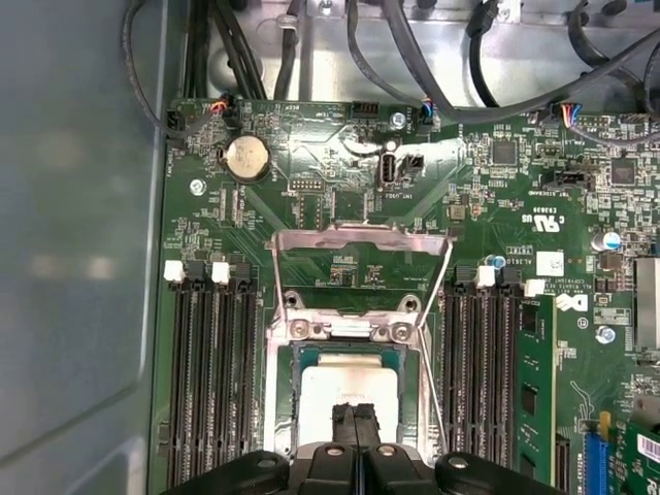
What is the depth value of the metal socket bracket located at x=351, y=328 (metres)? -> 0.186 metres
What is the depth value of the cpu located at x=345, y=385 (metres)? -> 0.181 metres
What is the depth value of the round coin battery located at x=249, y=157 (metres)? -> 0.190 metres
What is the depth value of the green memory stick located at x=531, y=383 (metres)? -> 0.173 metres
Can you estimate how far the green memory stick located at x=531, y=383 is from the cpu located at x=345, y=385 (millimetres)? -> 79 millimetres
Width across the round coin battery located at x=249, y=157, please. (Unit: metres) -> 0.020 metres
